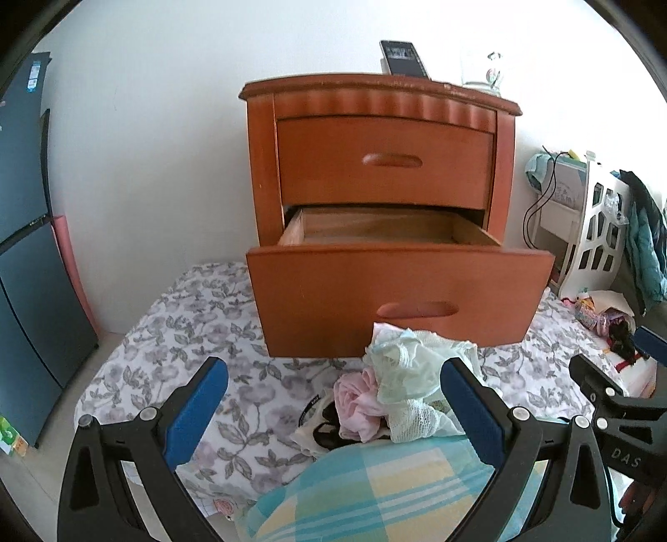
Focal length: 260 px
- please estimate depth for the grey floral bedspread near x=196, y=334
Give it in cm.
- 55.9 centimeters.
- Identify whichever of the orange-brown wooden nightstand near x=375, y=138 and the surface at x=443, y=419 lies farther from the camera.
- The orange-brown wooden nightstand near x=375, y=138 is more distant.
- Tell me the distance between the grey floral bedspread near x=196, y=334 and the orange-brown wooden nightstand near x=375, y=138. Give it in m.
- About 0.574 meters.
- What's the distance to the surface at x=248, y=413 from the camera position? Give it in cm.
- I'd estimate 38.0 centimeters.
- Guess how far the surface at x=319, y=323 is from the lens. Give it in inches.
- The surface at x=319, y=323 sits about 12.1 inches away.
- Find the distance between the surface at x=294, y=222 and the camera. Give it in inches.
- The camera is 17.9 inches from the surface at x=294, y=222.
